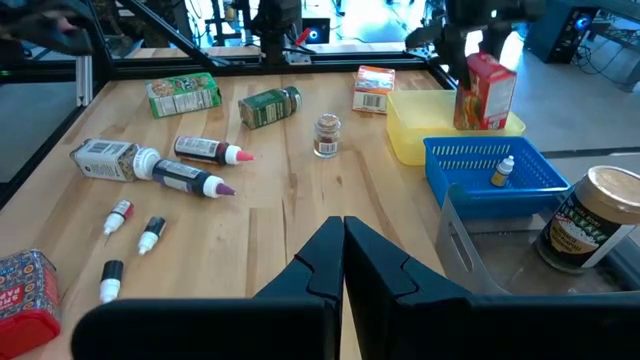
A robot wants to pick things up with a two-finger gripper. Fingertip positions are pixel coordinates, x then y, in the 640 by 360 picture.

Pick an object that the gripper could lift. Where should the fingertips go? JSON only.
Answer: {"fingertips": [[94, 288], [134, 279]]}

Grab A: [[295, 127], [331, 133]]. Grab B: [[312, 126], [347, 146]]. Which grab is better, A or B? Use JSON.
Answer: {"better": "B", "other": "finger_hits_object"}

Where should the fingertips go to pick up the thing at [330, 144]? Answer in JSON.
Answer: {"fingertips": [[308, 136], [345, 138]]}

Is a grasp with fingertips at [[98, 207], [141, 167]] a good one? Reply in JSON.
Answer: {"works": false, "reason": "finger_hits_object"}

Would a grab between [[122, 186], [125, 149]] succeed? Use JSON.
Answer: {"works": true}

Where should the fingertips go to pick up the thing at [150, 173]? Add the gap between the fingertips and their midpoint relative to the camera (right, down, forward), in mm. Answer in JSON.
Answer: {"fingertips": [[131, 186], [163, 155]], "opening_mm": 70, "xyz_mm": [-240, -11, 458]}

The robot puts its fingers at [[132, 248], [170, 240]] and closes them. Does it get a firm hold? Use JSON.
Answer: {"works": true}

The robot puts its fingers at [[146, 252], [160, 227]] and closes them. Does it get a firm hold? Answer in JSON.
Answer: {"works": false, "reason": "too_narrow"}

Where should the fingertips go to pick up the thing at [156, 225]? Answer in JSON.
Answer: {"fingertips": [[137, 238], [169, 239]]}

